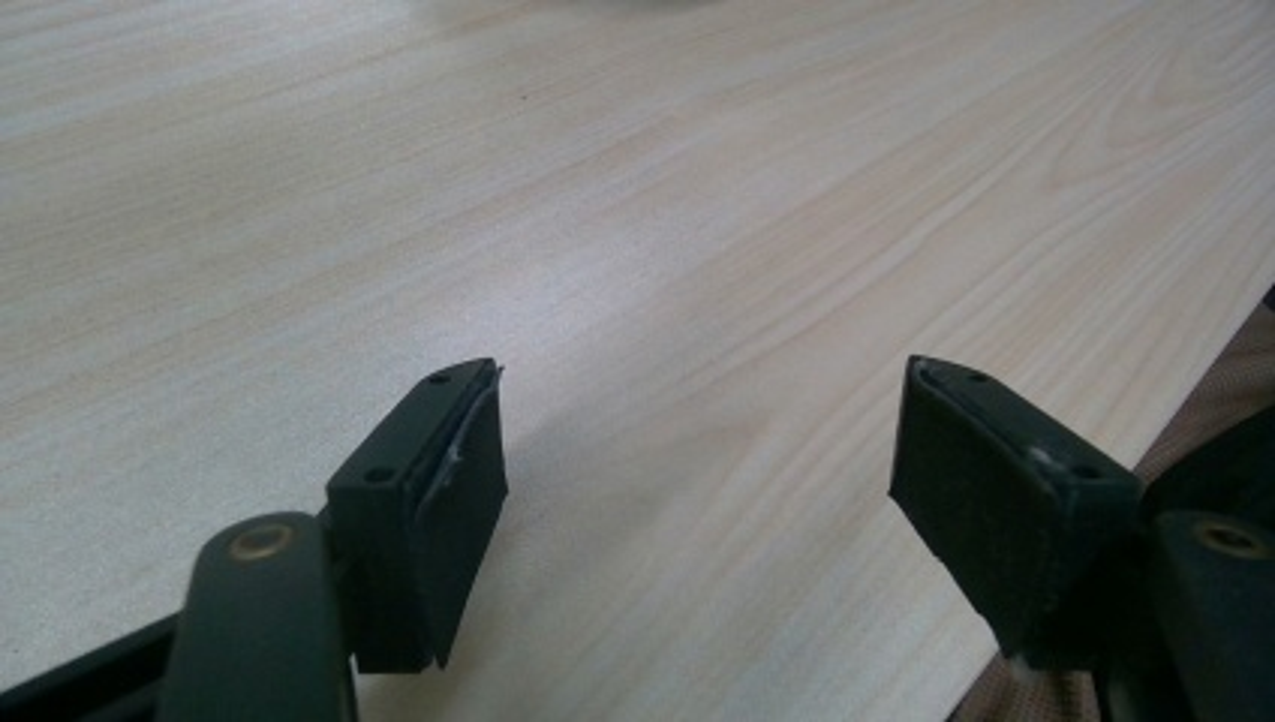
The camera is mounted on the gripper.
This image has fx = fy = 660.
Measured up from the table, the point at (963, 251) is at 0 inches.
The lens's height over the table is 5 inches.
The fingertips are 1 inch off the table.
